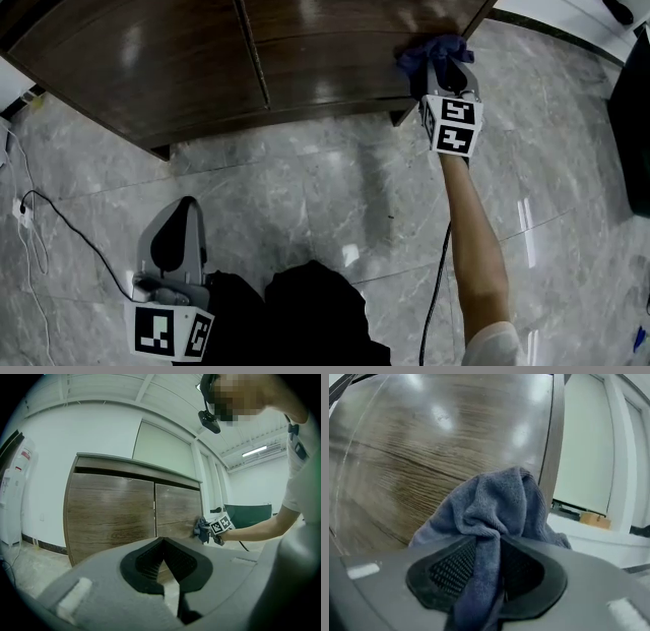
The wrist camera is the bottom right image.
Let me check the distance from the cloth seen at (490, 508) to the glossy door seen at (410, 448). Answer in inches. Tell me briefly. About 5.0 inches apart.
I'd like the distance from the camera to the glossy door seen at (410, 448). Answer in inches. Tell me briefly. 4.7 inches, roughly.
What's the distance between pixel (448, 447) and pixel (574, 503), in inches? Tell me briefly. approx 37.6 inches
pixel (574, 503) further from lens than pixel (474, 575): yep
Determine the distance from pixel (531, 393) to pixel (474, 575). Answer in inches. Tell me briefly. 8.9 inches
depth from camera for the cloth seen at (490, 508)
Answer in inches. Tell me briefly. Close to 4.1 inches.
